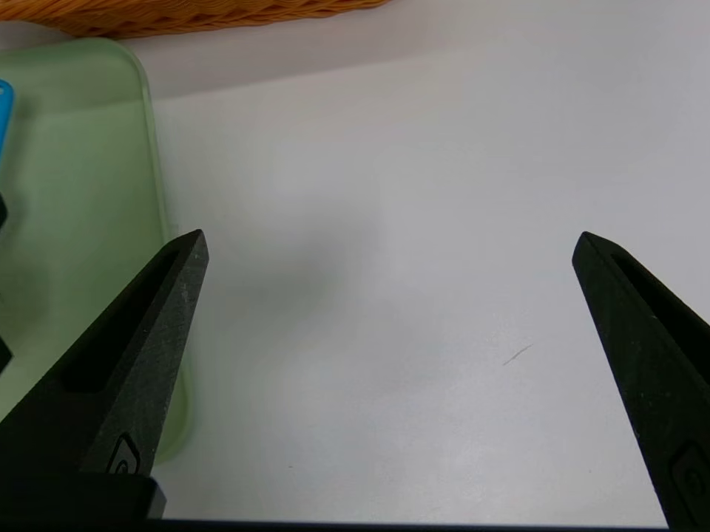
point 551,91 z-depth: 33 cm
point 677,482 z-depth: 7 cm
point 467,91 z-depth: 33 cm
point 490,421 z-depth: 29 cm
point 142,244 z-depth: 30 cm
point 318,383 z-depth: 29 cm
